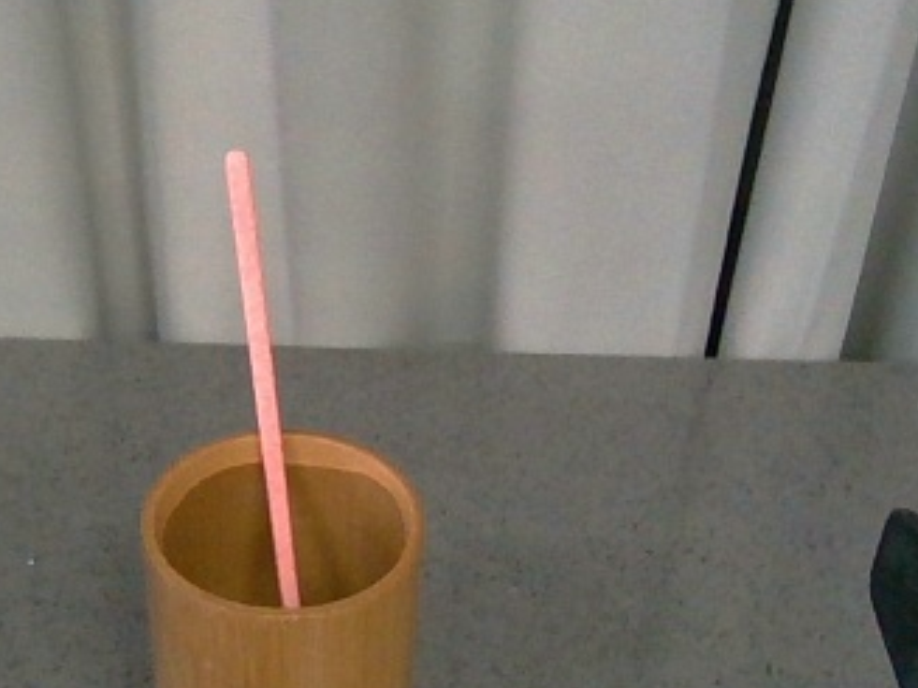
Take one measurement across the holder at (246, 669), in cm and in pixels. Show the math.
Physical size ≈ 7.4 cm
Opposite edges: (155, 669), (411, 669)
Size in the image = 411 − 155 = 256 px
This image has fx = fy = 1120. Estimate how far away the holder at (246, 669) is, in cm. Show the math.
Distance = focal length × physical size / size in the image = 1120 × 7.4 / 256 = 32.4 cm
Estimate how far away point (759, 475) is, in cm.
54.6
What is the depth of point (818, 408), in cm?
59.3
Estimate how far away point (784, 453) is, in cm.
56.2
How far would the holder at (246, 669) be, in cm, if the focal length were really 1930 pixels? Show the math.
Distance = focal length × physical size / size in the image = 1930 × 7.4 / 256 = 55.8 cm
